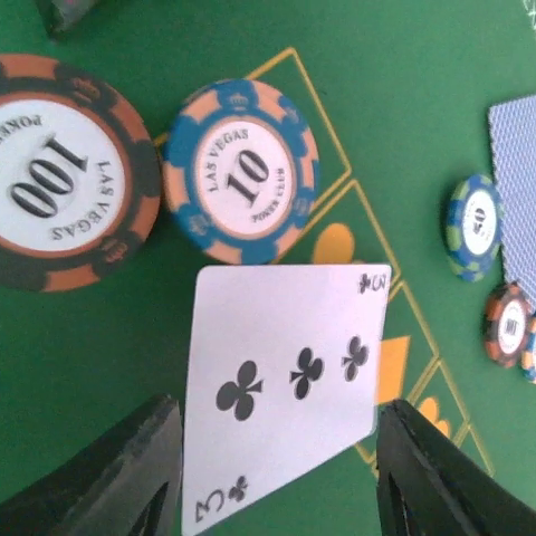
[request] Relative to the chip at pixel x=40, y=190, which way, left or right in the camera view, is the gripper's sideways misalignment?
A. left
B. right
[reply] B.
[request] To list the card at pixel x=281, y=385 after the chip at pixel x=40, y=190 when naming things across the image from one edge to the other, which edge, right or left, do you begin at?
A. left
B. right
[reply] A.
[request] If the gripper always grabs whichever remaining object is closest to the camera, would it grab the card at pixel x=281, y=385 later than the chip at pixel x=40, y=190?
A. yes
B. no
[reply] A.
